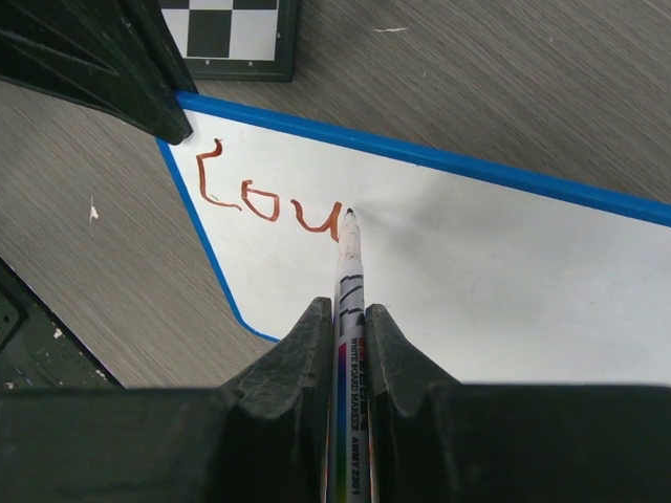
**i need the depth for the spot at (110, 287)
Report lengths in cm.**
40.8 centimetres

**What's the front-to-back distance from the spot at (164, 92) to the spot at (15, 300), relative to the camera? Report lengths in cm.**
25.4 centimetres

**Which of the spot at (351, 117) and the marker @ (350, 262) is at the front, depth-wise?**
the marker @ (350, 262)

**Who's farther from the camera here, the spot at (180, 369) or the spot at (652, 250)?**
the spot at (180, 369)

